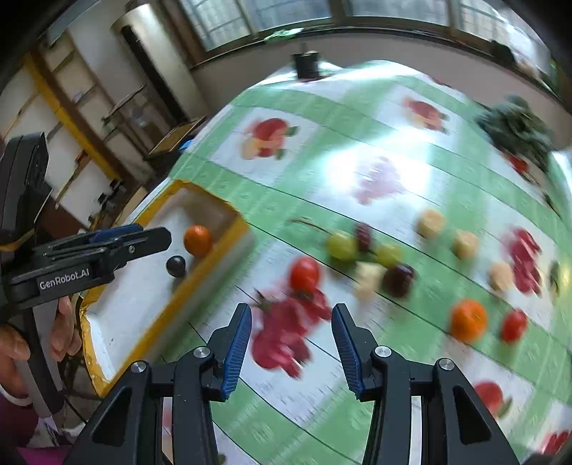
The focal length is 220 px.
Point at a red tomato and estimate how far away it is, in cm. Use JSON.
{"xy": [304, 272], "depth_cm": 18.9}
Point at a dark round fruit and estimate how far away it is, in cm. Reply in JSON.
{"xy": [175, 264], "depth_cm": 24.2}
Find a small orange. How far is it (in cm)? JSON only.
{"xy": [469, 318], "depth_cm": 12.3}
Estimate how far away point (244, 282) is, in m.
0.228
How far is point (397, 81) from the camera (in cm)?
29.3
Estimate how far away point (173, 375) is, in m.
0.065
